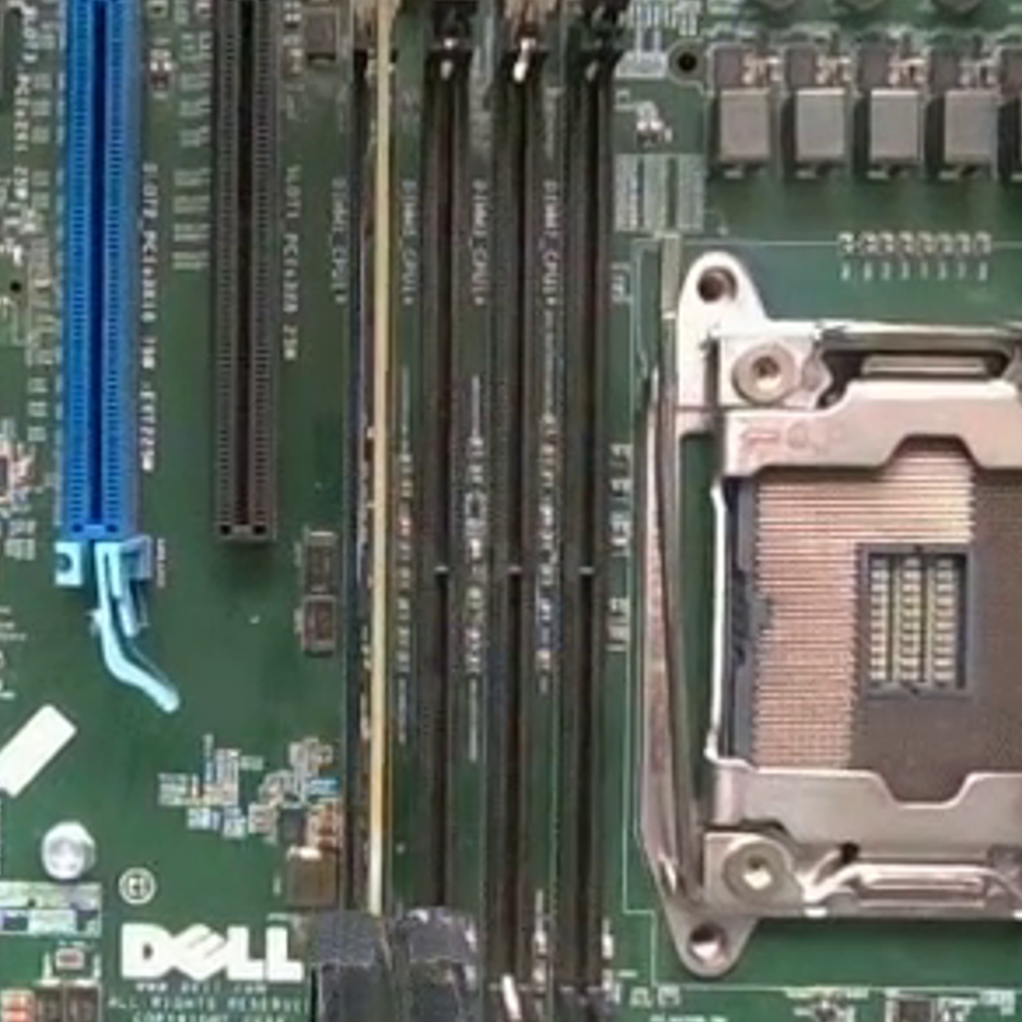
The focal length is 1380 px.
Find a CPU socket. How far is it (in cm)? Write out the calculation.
Pixel: (915, 572)
Edge pixels: (917, 327), (917, 918)
Size in the image = 918 - 327 = 591 px
True size ≈ 8.3 cm
Depth = focal length * true size / size in the image = 1380 * 8.3 / 591 = 19.4 cm
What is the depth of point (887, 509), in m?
0.194
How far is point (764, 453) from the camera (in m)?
0.192
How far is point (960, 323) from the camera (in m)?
0.197
